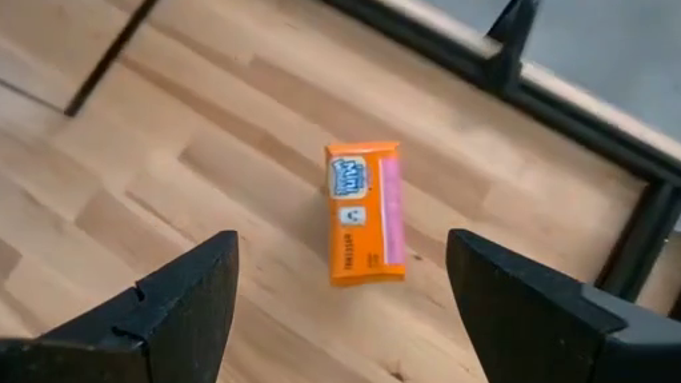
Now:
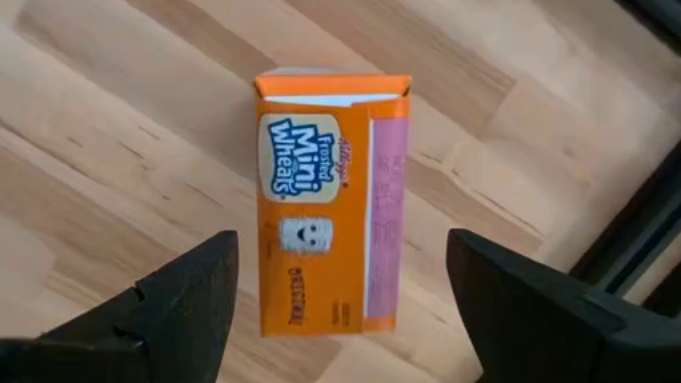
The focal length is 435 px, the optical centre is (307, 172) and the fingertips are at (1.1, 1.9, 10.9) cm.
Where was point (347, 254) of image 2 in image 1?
[374, 225]
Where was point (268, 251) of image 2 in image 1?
[332, 226]
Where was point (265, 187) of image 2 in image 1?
[331, 192]
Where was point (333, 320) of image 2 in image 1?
[369, 265]
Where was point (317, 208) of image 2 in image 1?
[357, 201]
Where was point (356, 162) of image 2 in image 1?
[374, 177]
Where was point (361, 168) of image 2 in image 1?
[377, 180]
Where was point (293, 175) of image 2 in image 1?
[345, 185]
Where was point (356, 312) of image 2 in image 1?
[381, 260]
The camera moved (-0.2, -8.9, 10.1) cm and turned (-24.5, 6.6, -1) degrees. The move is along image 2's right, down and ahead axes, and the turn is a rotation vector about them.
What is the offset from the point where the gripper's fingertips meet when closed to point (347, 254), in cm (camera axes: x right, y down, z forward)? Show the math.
Match in image 1: (374, 225)
Lens distortion: small
With the camera's turn undone = (374, 225) rotated by (24.5, -6.6, 1) degrees = (325, 35)
Disparity in y = 35 - 254 = -219 px
Pixels from centre = 35 - 172 = -137 px
Depth = (focal length * move down - pixels from centre * move ahead) / disparity = (435 * (-8.9) - (-137) * 10.1) / (-219) = (-3871.5 - (-1383.7)) / (-219) = -2487.8 / (-219) = 11.4 cm
Right of the camera = (x - centre x) * depth / focal length = (347 - 307) * 11.4 / 435 = 1.0 cm
Down from the camera = (y - centre y) * depth / focal length = (254 - 172) * 11.4 / 435 = 2.1 cm
From the fingertips = (right, down, depth) - fingertips = (1.0, 2.1, 11.4) - (1.1, 1.9, 10.9) = (-0.1, 0.2, 0.5) cm
Would closing now pinch that exact spot? yes
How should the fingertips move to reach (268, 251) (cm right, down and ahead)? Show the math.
Match in image 1: (332, 226)
Lens distortion: small
With the camera's turn undone = (332, 226) rotated by (24.5, -6.6, 1) degrees = (282, 35)
Disparity in y = 35 - 251 = -216 px
Pixels from centre = 35 - 172 = -137 px
Depth = (focal length * move down - pixels from centre * move ahead) / disparity = (435 * (-8.9) - (-137) * 10.1) / (-216) = (-3871.5 - (-1383.7)) / (-216) = -2487.8 / (-216) = 11.5 cm
Right of the camera = (x - centre x) * depth / focal length = (268 - 307) * 11.5 / 435 = -1.0 cm
Down from the camera = (y - centre y) * depth / focal length = (251 - 172) * 11.5 / 435 = 2.1 cm
From the fingertips = (right, down, depth) - fingertips = (-1.0, 2.1, 11.5) - (1.1, 1.9, 10.9) = (-2.1, 0.2, 0.6) cm
Would closing now pinch that exact spot? maybe
